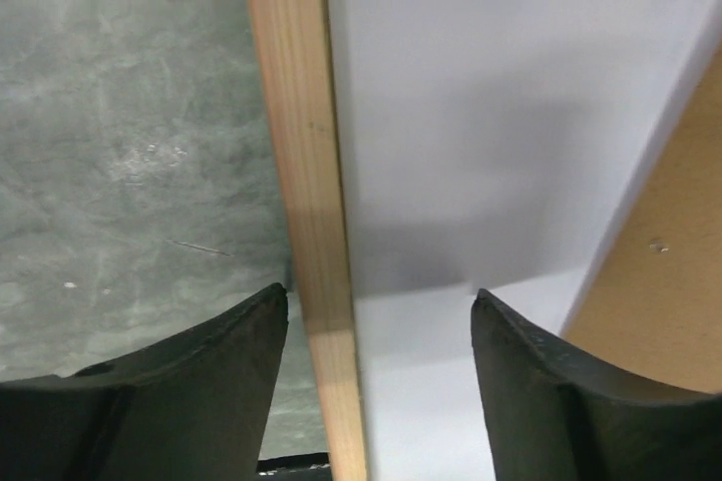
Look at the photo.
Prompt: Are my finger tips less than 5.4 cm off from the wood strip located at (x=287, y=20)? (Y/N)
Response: N

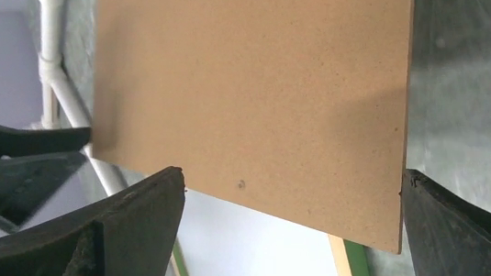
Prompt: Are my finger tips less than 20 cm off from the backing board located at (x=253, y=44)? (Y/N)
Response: Y

